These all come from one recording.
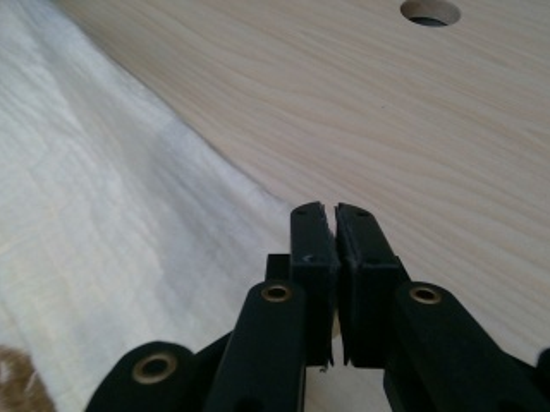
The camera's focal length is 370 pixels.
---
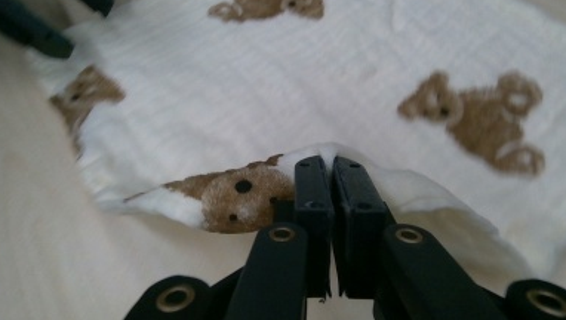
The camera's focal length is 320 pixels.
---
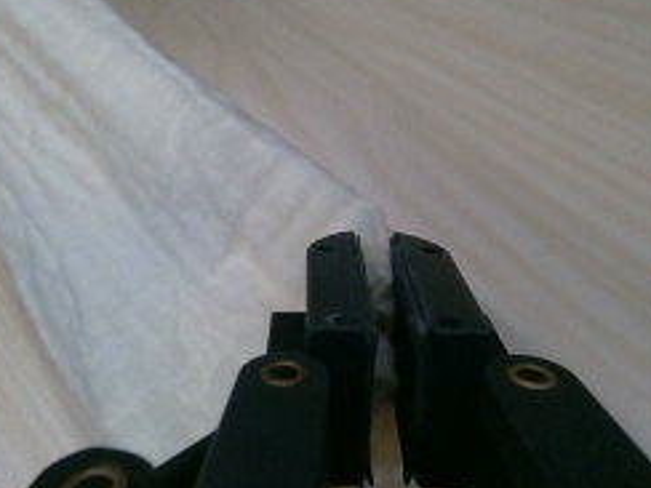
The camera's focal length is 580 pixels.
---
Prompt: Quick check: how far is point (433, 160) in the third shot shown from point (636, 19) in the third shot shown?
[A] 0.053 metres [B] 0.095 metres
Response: B

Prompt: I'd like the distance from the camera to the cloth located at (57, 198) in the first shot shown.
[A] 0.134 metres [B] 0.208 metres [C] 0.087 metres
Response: B

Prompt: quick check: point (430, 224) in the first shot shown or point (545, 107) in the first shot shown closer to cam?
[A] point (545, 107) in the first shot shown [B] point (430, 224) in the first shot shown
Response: B

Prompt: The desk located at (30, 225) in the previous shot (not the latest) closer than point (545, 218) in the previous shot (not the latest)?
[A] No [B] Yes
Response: A

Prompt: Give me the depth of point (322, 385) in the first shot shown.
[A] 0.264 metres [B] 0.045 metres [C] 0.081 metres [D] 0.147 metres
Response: D

